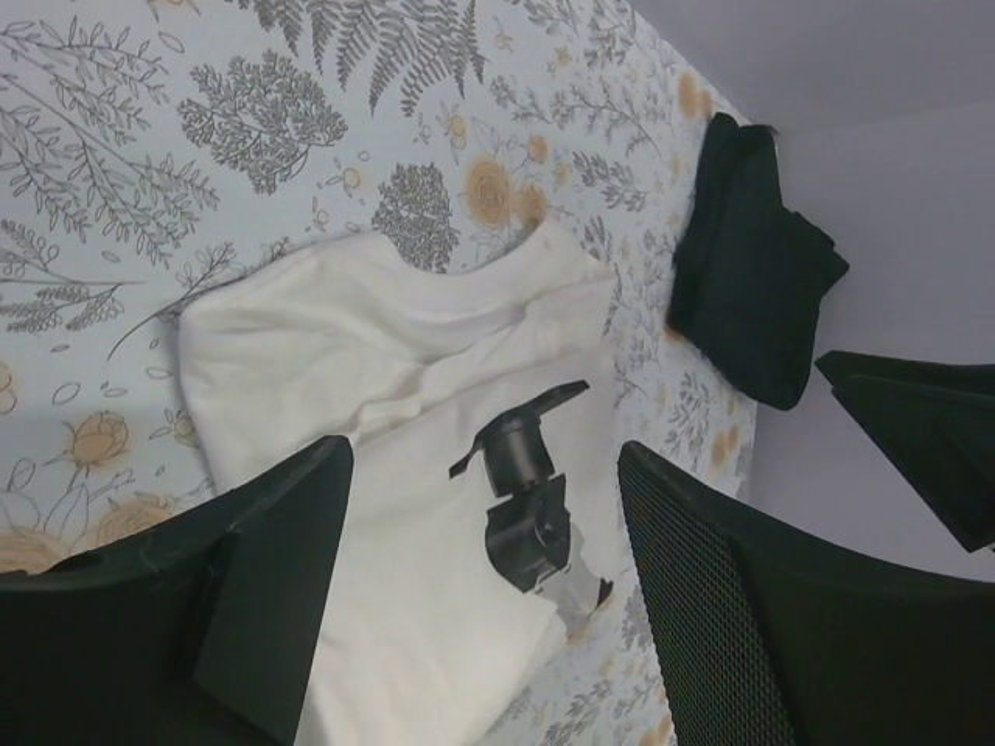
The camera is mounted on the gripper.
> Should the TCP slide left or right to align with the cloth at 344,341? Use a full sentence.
From the hand's current position, the cloth at 344,341 is to the left.
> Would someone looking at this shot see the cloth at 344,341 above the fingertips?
Yes.
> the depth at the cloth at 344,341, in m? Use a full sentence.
The camera sees the cloth at 344,341 at a depth of 0.289 m.
